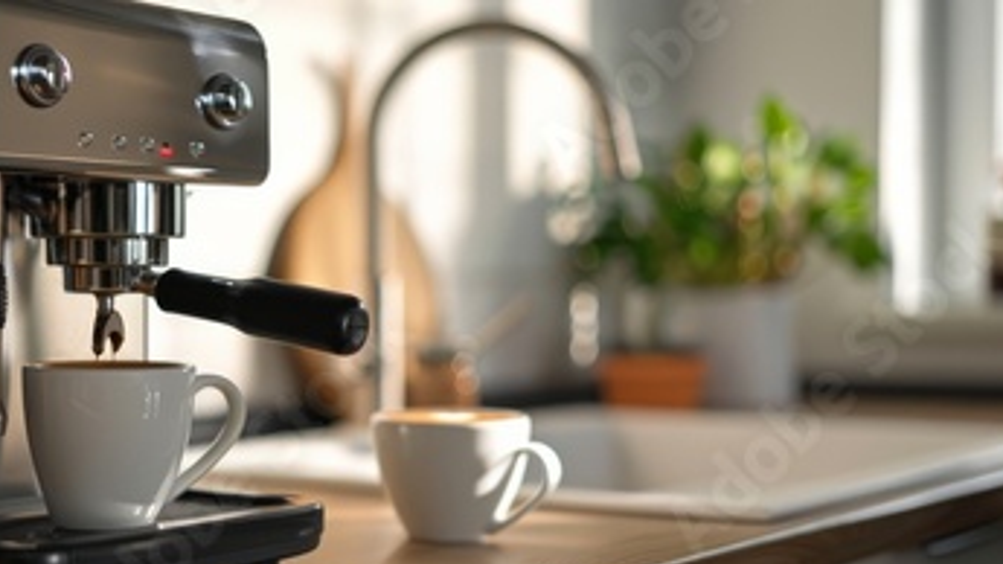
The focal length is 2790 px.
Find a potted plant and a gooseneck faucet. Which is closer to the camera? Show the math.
Potted plant: pixel (734, 242), depth ≈ 243.7 cm
Gooseneck faucet: pixel (388, 280), depth ≈ 197.6 cm
Depths: 197.6 < 243.7
Closer: gooseneck faucet
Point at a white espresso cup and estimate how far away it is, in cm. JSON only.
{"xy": [117, 437], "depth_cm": 136.8}
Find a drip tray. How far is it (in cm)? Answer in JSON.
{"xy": [10, 550], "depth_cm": 128.8}
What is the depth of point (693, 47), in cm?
273.1
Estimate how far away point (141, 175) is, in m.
1.362
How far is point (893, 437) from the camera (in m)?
2.102
